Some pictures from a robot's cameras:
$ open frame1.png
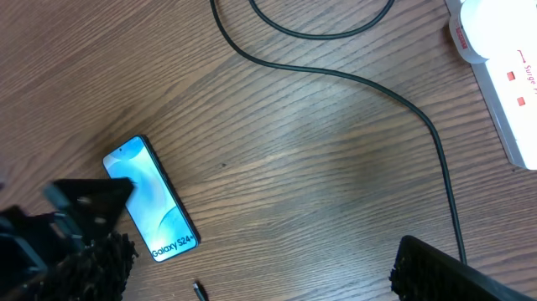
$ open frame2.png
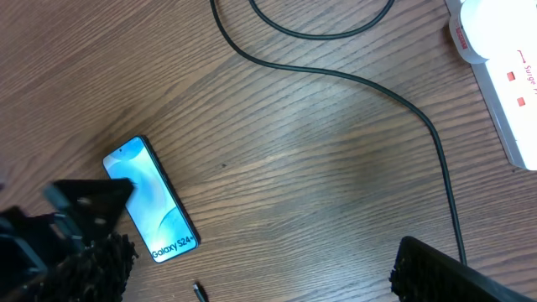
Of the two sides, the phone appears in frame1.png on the left.
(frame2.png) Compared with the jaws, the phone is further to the left in the image.
